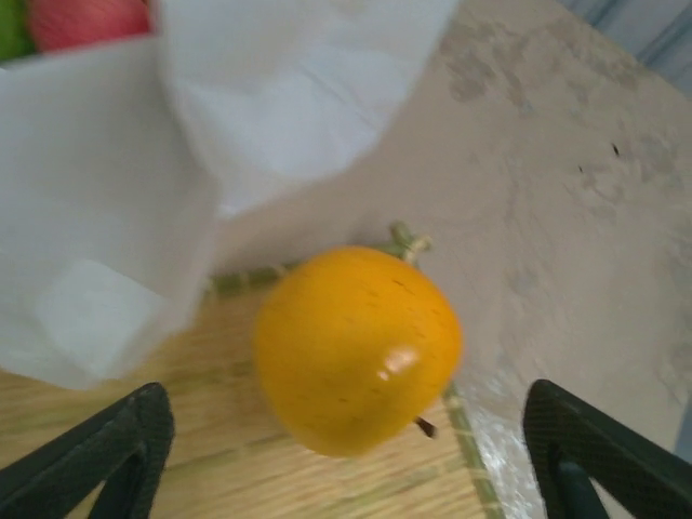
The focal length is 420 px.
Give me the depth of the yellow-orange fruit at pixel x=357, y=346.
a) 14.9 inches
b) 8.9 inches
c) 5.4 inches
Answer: c) 5.4 inches
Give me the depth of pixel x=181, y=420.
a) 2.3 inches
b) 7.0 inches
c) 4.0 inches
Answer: b) 7.0 inches
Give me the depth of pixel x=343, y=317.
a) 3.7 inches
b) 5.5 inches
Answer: b) 5.5 inches
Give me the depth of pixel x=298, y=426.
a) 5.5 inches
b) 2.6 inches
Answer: a) 5.5 inches
